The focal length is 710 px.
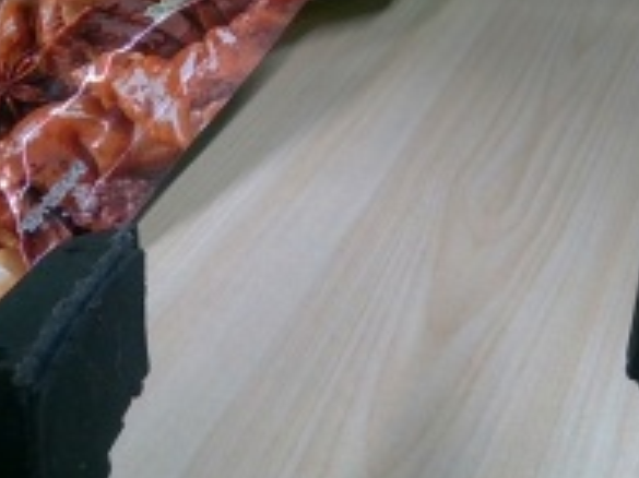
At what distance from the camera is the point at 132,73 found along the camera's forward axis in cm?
20.9

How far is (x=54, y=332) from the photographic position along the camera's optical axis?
0.072m

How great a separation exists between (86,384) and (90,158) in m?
0.134

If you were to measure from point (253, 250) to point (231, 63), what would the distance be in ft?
0.190

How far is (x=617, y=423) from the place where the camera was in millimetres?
173

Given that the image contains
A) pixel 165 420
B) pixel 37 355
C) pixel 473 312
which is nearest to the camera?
pixel 37 355

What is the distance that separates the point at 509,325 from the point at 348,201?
0.061 metres

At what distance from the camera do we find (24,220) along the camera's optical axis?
0.631 feet

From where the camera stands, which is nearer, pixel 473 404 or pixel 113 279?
pixel 113 279

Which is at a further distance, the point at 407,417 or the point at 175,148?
the point at 175,148

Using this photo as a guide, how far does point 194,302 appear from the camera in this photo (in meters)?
0.190

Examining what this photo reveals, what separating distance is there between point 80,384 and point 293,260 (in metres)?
0.128

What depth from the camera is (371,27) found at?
28.5cm

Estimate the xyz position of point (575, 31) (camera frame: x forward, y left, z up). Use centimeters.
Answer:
(29.4, -10.7, 8.7)

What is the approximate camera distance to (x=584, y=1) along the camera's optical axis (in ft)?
1.022

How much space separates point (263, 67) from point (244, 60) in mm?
48

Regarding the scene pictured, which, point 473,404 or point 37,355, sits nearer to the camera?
point 37,355

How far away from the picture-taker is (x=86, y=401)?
3.07 inches

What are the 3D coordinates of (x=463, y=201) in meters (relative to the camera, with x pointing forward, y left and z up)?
(0.222, -0.045, 0.012)

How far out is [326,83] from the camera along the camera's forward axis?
10.16 inches

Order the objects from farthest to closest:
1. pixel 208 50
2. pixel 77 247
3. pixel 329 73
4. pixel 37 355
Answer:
pixel 329 73, pixel 208 50, pixel 77 247, pixel 37 355

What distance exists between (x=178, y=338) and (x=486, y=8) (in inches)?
7.99

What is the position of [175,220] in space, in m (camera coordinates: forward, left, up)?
(0.209, 0.042, 0.005)
